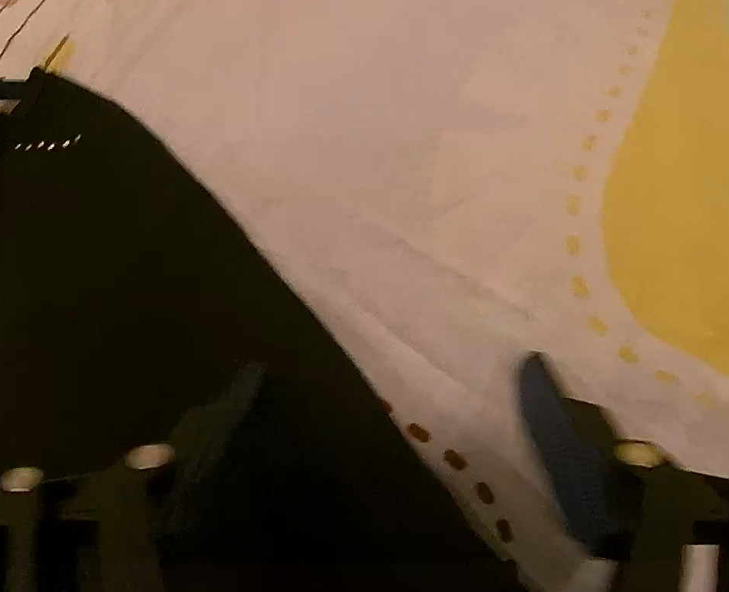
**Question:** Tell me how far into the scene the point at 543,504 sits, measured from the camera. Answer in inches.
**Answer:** Estimated at 4.5 inches.

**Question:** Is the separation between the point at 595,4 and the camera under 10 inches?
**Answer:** Yes.

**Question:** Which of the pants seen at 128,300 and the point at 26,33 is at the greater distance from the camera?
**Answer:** Probably the point at 26,33.

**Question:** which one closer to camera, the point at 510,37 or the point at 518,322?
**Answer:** Closer: the point at 518,322

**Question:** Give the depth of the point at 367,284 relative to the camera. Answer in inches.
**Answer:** That's 5.9 inches.

